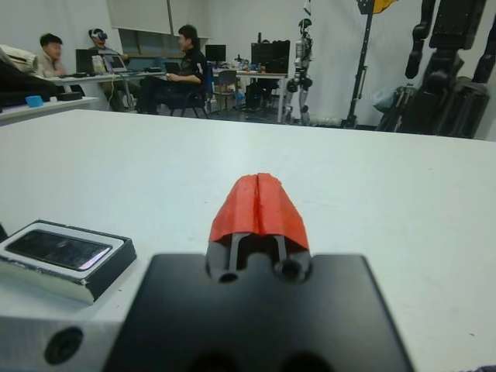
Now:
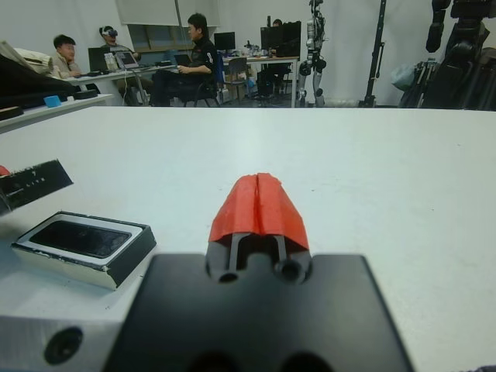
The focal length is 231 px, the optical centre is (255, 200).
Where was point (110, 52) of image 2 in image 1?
[98, 54]
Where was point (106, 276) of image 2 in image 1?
[84, 289]
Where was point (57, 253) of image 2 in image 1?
[34, 263]
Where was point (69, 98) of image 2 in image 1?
[52, 98]
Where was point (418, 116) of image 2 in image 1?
[397, 139]
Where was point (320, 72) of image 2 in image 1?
[306, 90]
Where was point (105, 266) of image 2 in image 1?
[83, 279]
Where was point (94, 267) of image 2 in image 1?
[73, 280]
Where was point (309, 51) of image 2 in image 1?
[297, 69]
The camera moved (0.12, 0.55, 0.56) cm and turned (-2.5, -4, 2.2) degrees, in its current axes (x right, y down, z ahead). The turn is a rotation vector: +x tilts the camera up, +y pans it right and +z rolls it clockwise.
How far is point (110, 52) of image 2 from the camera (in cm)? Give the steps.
In image 1: (98, 54)
Lens distortion: small
With the camera's turn undone = (98, 54) rotated by (2.5, 4, -2.2) degrees = (111, 52)
Parallax in x = 111 - 110 = 1 px, too small to triangulate
Depth by eye ~ 215.9 cm
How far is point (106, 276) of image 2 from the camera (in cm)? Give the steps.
In image 1: (84, 289)
Lens distortion: small
With the camera's turn undone = (84, 289) rotated by (2.5, 4, -2.2) degrees = (113, 280)
Parallax in x = 113 - 106 = 7 px, too small to triangulate
Depth by eye ~ 15.8 cm
